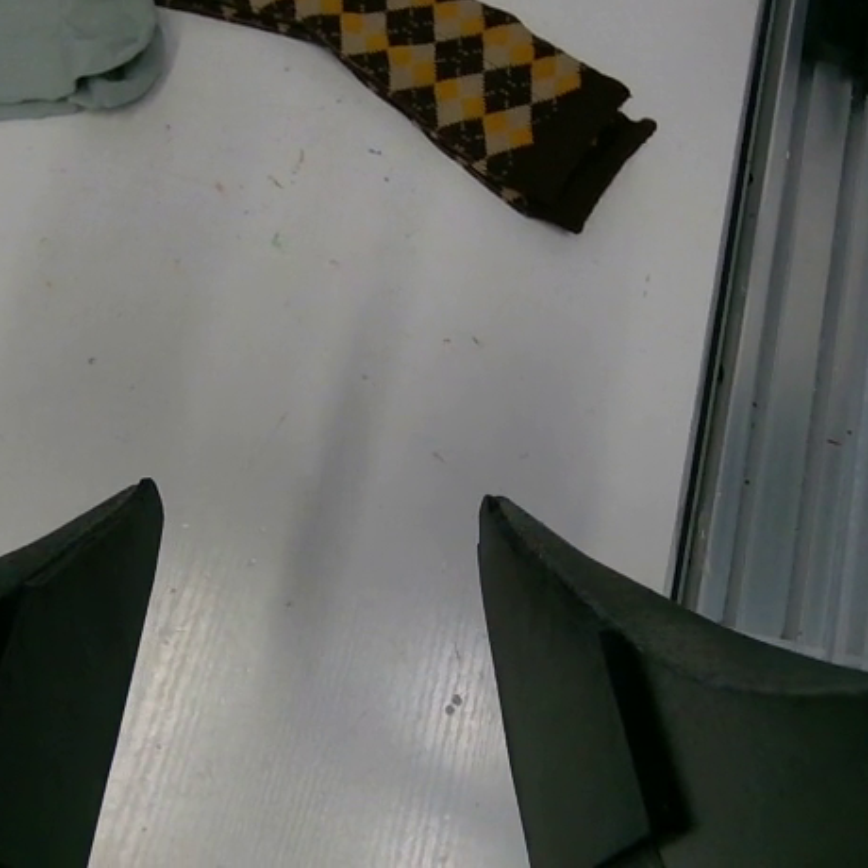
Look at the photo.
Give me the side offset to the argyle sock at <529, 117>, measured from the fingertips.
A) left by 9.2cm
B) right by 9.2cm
B
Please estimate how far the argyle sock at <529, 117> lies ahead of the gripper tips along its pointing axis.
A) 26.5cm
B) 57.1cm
A
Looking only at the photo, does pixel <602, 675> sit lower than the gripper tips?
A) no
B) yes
B
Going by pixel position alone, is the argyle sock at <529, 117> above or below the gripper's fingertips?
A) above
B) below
A
